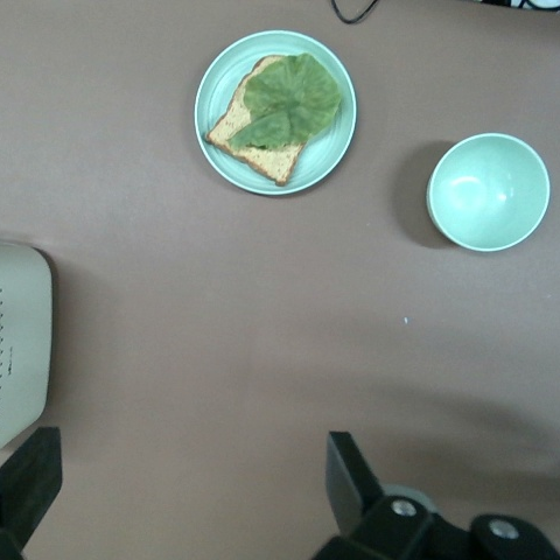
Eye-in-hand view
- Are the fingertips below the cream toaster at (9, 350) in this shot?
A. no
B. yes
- B
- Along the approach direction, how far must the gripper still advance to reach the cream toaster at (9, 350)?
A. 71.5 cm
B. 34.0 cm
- B
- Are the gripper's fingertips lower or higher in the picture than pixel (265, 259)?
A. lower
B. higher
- A
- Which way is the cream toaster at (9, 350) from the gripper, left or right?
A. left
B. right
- A
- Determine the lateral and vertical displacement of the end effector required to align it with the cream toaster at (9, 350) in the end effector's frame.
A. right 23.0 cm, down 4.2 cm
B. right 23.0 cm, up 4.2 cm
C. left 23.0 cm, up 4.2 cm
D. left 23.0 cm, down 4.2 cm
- D
